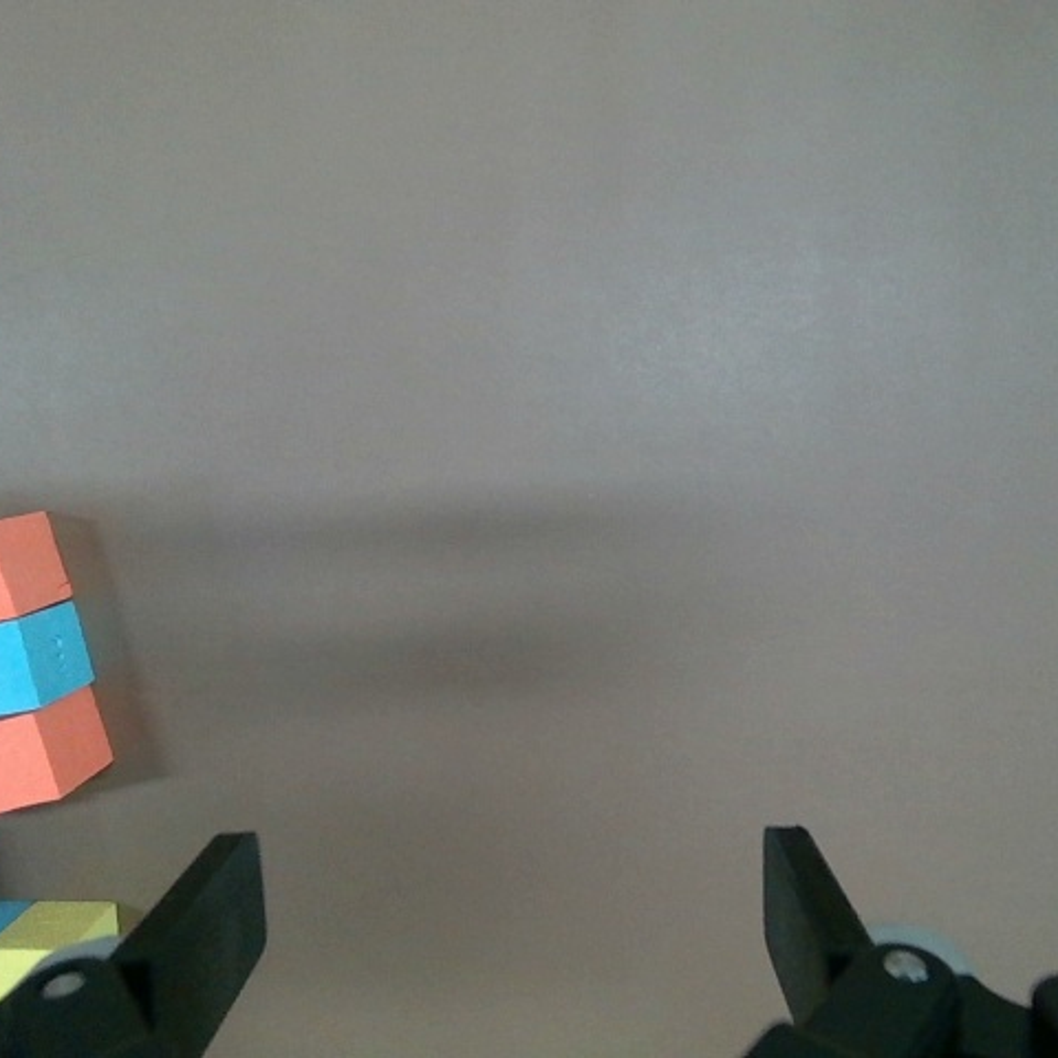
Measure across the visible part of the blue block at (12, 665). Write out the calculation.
True size ≈ 5.9 cm
Endpoints: (1, 621), (25, 711)
Size in the image = √((25 − 1)² + (711 − 621)²) = 93 px
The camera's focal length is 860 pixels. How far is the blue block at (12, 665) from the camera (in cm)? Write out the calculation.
Depth = focal length × true size / size in the image = 860 × 5.9 / 93 = 54.6 cm
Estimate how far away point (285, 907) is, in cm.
61.3
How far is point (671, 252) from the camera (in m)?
0.536
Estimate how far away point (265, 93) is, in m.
0.534
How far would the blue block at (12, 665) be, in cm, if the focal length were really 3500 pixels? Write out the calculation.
Depth = focal length × true size / size in the image = 3500 × 5.9 / 93 = 222.0 cm
